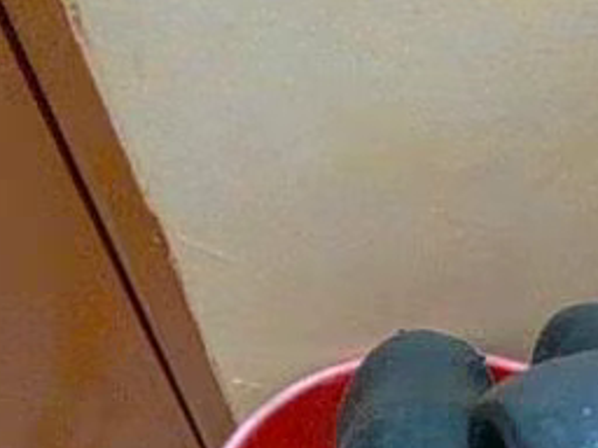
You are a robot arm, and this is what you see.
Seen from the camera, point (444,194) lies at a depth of 62.7 centimetres.
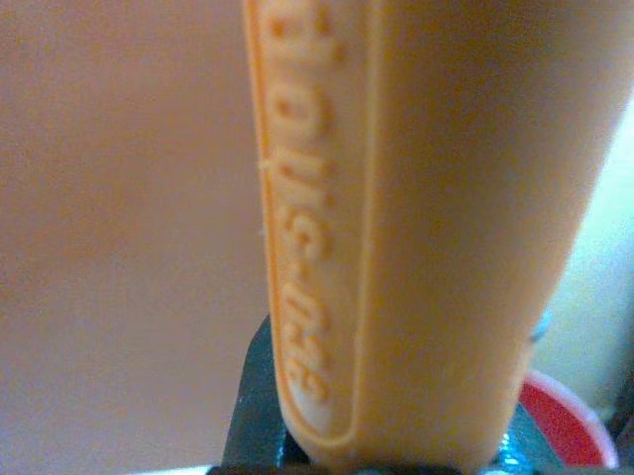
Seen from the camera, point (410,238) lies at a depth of 5.0 centimetres.
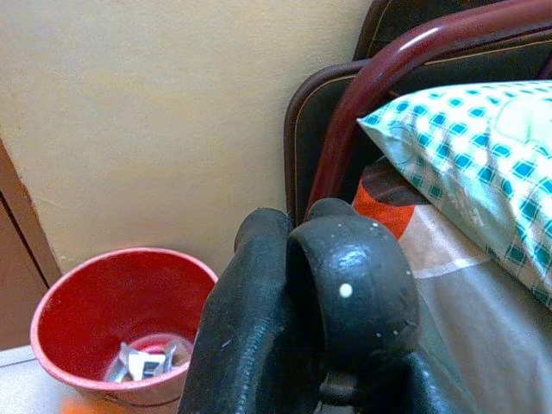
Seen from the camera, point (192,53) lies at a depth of 47.0 centimetres.
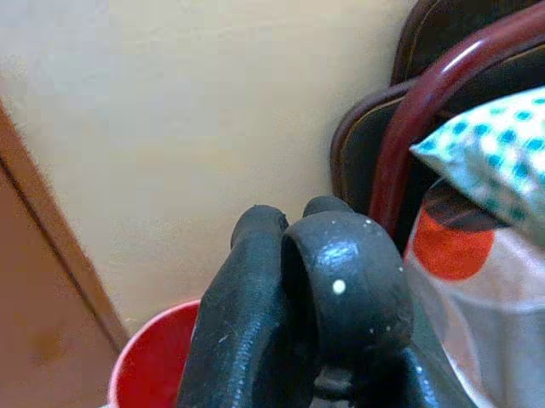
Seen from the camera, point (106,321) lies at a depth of 61.8 centimetres.
